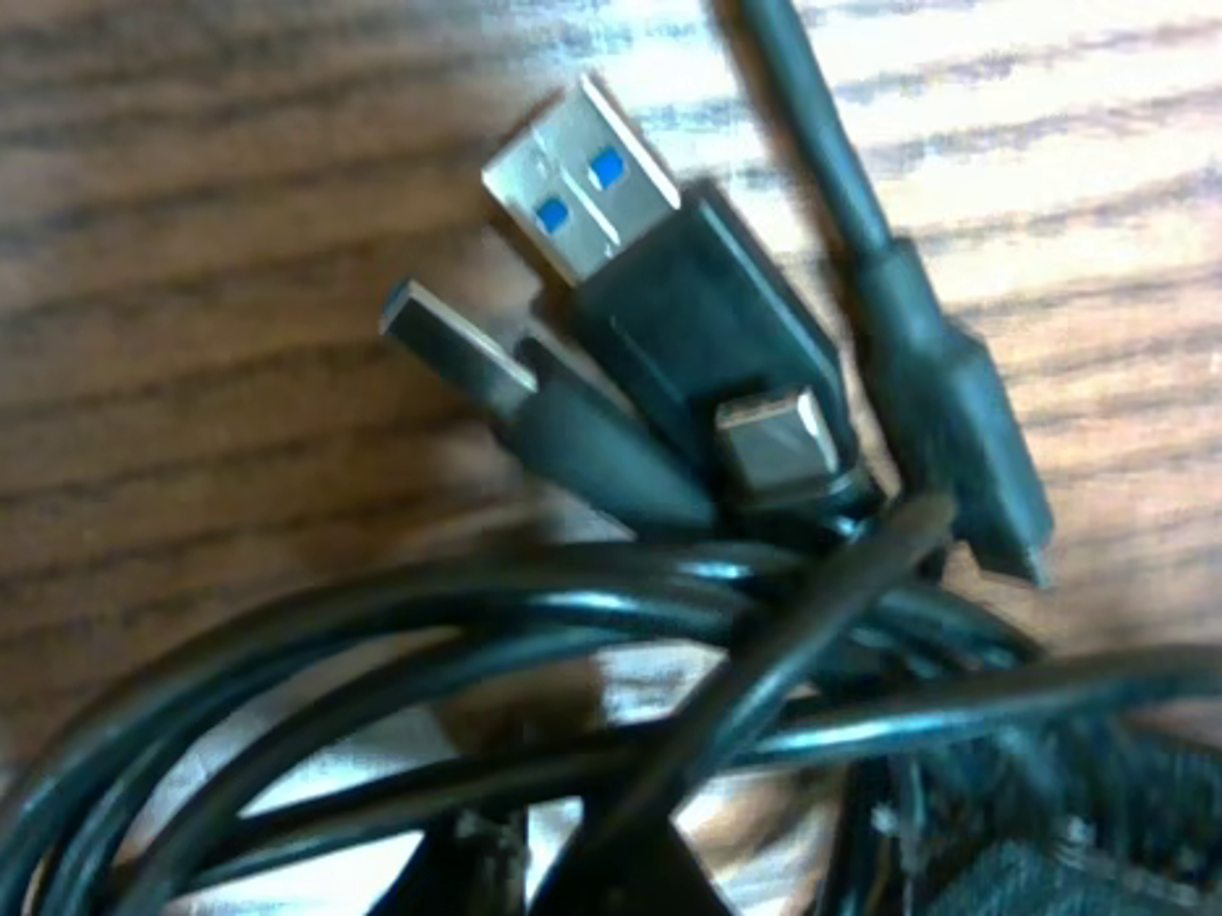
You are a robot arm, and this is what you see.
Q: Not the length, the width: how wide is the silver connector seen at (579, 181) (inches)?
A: 0.5 inches
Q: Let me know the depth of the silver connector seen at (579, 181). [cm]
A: 7.2 centimetres
